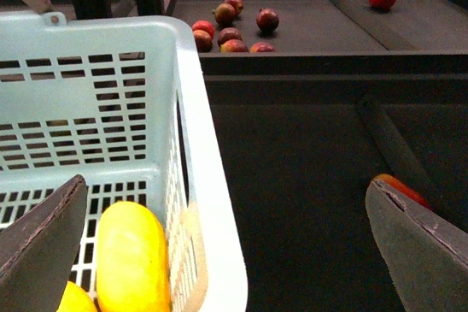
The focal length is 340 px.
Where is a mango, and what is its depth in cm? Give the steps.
Location: (132, 258)
Edges: (96, 257), (167, 257)
Apparent size = 167 - 96 = 71 px
Real size ~ 5.8 cm
Depth = focal length * real size / apparent size = 340 * 5.8 / 71 = 27.8 cm
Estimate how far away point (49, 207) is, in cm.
8.2
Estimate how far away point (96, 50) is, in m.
0.305
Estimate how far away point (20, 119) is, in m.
0.334
